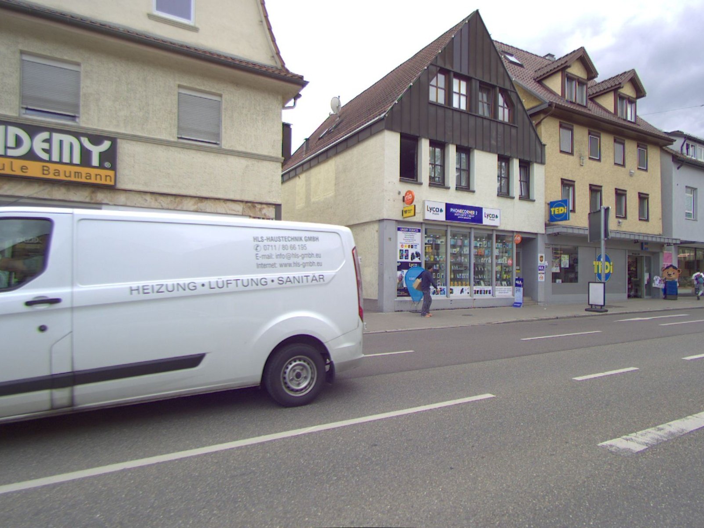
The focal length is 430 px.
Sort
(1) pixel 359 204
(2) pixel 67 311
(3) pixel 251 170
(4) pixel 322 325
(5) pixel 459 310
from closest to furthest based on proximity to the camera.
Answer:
(2) pixel 67 311, (4) pixel 322 325, (3) pixel 251 170, (5) pixel 459 310, (1) pixel 359 204

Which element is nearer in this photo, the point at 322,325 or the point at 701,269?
the point at 322,325

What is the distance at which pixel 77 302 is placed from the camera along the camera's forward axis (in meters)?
3.66

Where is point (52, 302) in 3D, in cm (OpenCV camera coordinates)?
(-240, 30, 358)

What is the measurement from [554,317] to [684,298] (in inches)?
507

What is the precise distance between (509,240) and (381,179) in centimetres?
703

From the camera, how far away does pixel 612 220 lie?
2240cm

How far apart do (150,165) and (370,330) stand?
9361 millimetres

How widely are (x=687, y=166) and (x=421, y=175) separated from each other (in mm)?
21204

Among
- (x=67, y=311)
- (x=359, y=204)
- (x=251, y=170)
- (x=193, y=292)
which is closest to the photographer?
(x=67, y=311)

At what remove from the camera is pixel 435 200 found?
16.4 m

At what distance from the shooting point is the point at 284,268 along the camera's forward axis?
4.61 metres

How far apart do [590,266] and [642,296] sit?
152 inches

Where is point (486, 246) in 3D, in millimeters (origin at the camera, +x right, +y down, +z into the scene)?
(5759, -722, 18270)

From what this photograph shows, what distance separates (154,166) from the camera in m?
11.8

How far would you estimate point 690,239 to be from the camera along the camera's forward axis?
24.4 m

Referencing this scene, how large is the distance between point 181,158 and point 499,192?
12.6 metres

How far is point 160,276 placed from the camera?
4.02 meters

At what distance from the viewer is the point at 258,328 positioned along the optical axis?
440 cm

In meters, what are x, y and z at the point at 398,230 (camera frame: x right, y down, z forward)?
(1.73, -1.19, 15.90)

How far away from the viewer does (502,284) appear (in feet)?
60.8

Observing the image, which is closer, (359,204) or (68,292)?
(68,292)

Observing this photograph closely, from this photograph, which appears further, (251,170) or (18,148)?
(251,170)
